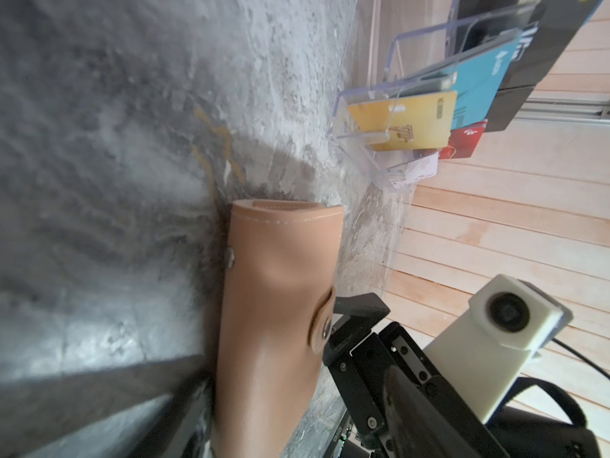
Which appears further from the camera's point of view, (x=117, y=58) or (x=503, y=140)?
(x=503, y=140)

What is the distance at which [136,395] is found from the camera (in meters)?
0.072

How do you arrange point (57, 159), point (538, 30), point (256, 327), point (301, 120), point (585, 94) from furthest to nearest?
point (585, 94) > point (538, 30) > point (301, 120) > point (256, 327) > point (57, 159)

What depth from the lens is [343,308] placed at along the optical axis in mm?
173

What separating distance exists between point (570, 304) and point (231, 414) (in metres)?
0.850

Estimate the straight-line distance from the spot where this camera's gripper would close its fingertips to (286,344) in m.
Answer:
0.014

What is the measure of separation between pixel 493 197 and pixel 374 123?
0.693 m

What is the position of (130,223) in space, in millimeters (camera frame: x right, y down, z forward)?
(-42, -1, 60)

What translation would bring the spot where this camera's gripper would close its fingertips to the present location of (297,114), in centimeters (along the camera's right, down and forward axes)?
(0.0, -9.9, 1.9)

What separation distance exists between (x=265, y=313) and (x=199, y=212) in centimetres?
3.6

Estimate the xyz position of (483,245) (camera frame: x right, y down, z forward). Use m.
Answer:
(0.473, 0.042, 0.695)

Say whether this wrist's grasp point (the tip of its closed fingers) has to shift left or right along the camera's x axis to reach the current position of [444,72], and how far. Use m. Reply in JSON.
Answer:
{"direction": "right", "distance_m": 0.071}

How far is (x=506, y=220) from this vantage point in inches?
26.71

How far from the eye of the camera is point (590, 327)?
1.987ft

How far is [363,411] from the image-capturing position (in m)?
0.179

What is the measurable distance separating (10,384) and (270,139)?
91mm

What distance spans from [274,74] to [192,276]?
0.071m

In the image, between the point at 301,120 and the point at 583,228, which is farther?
the point at 583,228

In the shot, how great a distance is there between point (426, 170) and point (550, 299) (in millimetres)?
144

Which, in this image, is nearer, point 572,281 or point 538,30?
point 538,30

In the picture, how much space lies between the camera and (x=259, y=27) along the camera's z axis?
0.267 ft

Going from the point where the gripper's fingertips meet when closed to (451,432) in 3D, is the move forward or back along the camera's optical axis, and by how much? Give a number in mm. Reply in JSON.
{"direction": "back", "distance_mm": 29}

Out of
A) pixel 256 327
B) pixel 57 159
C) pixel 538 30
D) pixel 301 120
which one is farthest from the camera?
pixel 538 30

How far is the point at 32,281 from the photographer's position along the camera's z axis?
46 mm

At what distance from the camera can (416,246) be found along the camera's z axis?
29.81 inches

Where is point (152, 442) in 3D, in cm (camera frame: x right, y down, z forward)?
(-3.8, 4.9, 6.1)

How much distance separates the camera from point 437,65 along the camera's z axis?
0.126 meters
